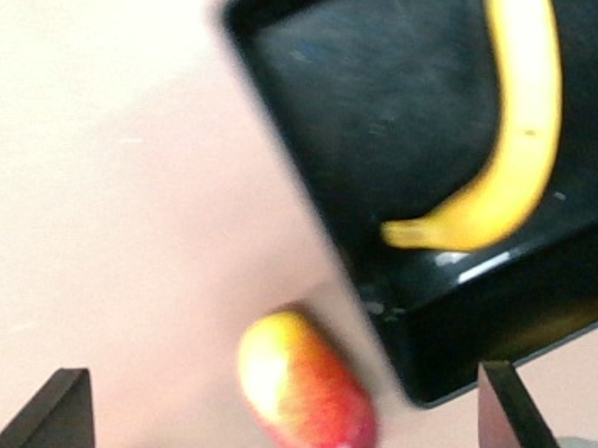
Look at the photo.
Q1. how far do the fingers have to go forward to get to the mango at [304, 391]
Report lengths in centimetres. Reply in plain English.
A1. The gripper's remaining advance to be level with the mango at [304, 391] is 22.3 centimeters.

Q2. To have my jaws aim straight at the mango at [304, 391], which way in my camera view: up or down? Reply in plain English.
A2. To aim directly at the mango at [304, 391], the end effector must shift, in its own camera frame, down.

